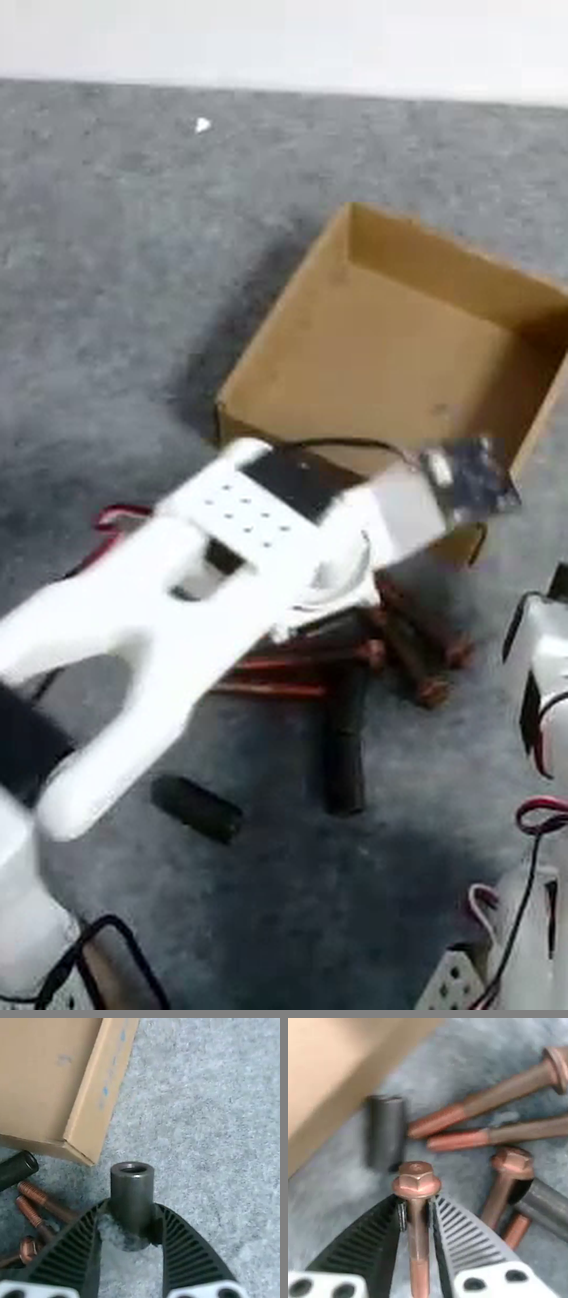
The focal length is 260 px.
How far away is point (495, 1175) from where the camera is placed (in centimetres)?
12.9

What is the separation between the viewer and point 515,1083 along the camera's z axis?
0.351 ft

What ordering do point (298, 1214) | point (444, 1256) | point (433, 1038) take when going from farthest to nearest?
point (298, 1214) > point (433, 1038) > point (444, 1256)

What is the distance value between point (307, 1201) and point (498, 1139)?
109 millimetres

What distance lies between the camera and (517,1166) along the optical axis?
0.112 m

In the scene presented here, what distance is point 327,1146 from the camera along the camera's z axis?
0.446 ft

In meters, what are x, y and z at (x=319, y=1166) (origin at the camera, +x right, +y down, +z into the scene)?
(-0.058, 0.004, 0.140)

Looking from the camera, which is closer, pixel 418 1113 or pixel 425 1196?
pixel 425 1196

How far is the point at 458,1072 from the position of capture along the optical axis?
0.116 m

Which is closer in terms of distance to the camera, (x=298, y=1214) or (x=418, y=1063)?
(x=418, y=1063)

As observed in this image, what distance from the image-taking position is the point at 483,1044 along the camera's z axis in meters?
0.111

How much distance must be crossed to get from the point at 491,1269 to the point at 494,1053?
0.085 m

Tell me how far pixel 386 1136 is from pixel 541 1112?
69 millimetres

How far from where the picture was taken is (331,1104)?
8.9 centimetres

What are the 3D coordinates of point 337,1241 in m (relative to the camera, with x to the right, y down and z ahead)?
(-0.032, 0.029, 0.092)

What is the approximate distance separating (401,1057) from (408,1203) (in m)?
0.061

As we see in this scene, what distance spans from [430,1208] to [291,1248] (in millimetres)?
101

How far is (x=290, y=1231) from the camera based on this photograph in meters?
0.156

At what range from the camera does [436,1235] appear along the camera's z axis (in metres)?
0.101

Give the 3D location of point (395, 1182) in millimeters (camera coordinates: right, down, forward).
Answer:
(-13, 10, 104)

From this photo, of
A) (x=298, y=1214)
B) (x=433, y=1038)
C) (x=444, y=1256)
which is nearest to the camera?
(x=444, y=1256)

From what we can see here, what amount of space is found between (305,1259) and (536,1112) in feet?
0.503

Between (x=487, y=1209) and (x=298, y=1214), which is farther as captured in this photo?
(x=298, y=1214)
